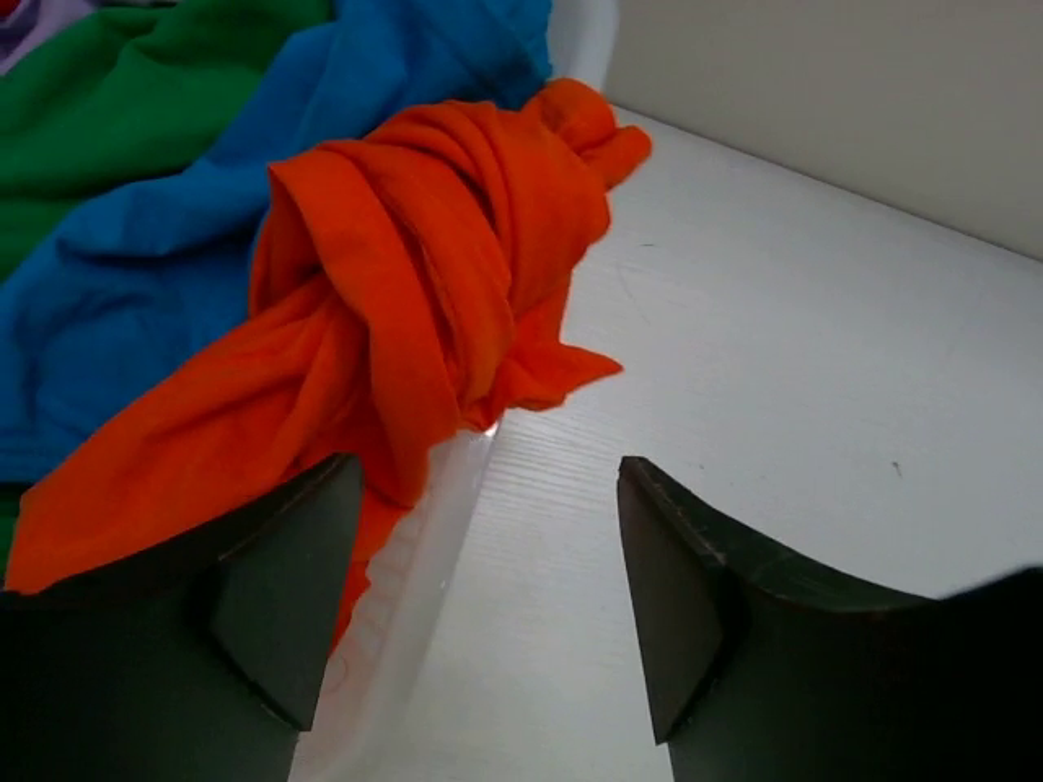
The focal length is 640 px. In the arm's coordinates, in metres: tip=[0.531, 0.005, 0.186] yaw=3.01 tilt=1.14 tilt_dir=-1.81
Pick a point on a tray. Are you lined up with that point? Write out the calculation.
Tray: at (432, 564)
Spot straight below the gripper: (445, 495)
Error right in the image ≈ -0.004 m
Error up in the image ≈ -0.023 m
Image right, in the arm's axes = (cos(yaw), sin(yaw)) = (cos(3.01), sin(3.01)) = (-0.991, 0.131)
Image up, in the arm's axes = (-sin(yaw), cos(yaw)) = (-0.131, -0.991)
Move = error right × image right + error up × image up = -0.004 × (-0.991, 0.131) + (-0.023) × (-0.131, -0.991) = (0.007, 0.022) m
New position = tip + move = (0.531, 0.005) + (0.007, 0.022) = (0.538, 0.027) m
Distance to move = √(0.007² + 0.022²) = 0.023 m
Lined up (within 0.02 m)? 0.023 ≥ 0.02, so no
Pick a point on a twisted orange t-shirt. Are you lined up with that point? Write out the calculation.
Twisted orange t-shirt: at (424, 277)
Spot straight below the gripper: (445, 495)
Error right in the image ≈ -0.015 m
Error up in the image ≈ 0.058 m
Image right, in the arm's axes = (cos(yaw), sin(yaw)) = (cos(3.01), sin(3.01)) = (-0.991, 0.131)
Image up, in the arm's axes = (-sin(yaw), cos(yaw)) = (-0.131, -0.991)
Move = error right × image right + error up × image up = -0.015 × (-0.991, 0.131) + 0.058 × (-0.131, -0.991) = (0.007, -0.059) m
New position = tip + move = (0.531, 0.005) + (0.007, -0.059) = (0.538, -0.054) m
Distance to move = √(0.007² + (-0.059)²) = 0.059 m
Lined up (within 0.02 m)? 0.059 ≥ 0.02, so no
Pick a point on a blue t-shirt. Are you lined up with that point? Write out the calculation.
Blue t-shirt: at (147, 277)
Spot straight below the gripper: (445, 495)
Error right in the image ≈ -0.103 m
Error up in the image ≈ 0.071 m
Image right, in the arm's axes = (cos(yaw), sin(yaw)) = (cos(3.01), sin(3.01)) = (-0.991, 0.131)
Image up, in the arm's axes = (-sin(yaw), cos(yaw)) = (-0.131, -0.991)
Move = error right × image right + error up × image up = -0.103 × (-0.991, 0.131) + 0.071 × (-0.131, -0.991) = (0.093, -0.084) m
New position = tip + move = (0.531, 0.005) + (0.093, -0.084) = (0.624, -0.079) m
Distance to move = √(0.093² + (-0.084)²) = 0.125 m
Lined up (within 0.02 m)? 0.125 ≥ 0.02, so no
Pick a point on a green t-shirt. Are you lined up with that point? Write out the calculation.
Green t-shirt: at (147, 82)
Spot straight below the gripper: (445, 495)
Error right in the image ≈ -0.111 m
Error up in the image ≈ 0.142 m
Image right, in the arm's axes = (cos(yaw), sin(yaw)) = (cos(3.01), sin(3.01)) = (-0.991, 0.131)
Image up, in the arm's axes = (-sin(yaw), cos(yaw)) = (-0.131, -0.991)
Move = error right × image right + error up × image up = -0.111 × (-0.991, 0.131) + 0.142 × (-0.131, -0.991) = (0.091, -0.155) m
New position = tip + move = (0.531, 0.005) + (0.091, -0.155) = (0.622, -0.150) m
Distance to move = √(0.091² + (-0.155)²) = 0.180 m
Lined up (within 0.02 m)? 0.180 ≥ 0.02, so no
